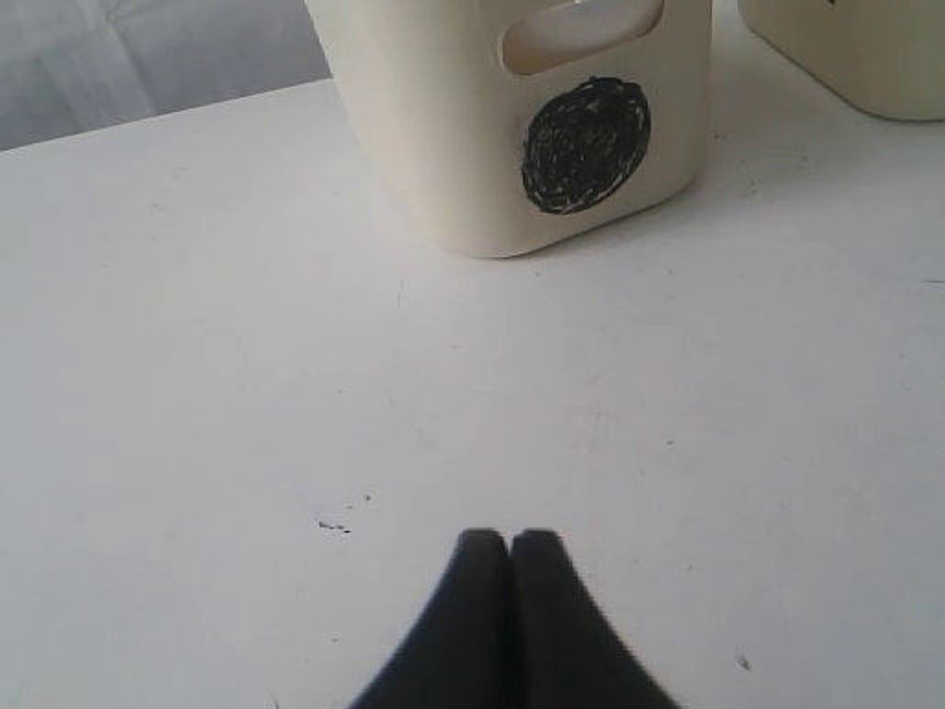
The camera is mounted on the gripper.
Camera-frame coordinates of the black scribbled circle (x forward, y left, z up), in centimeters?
[43.0, -4.3, 10.1]
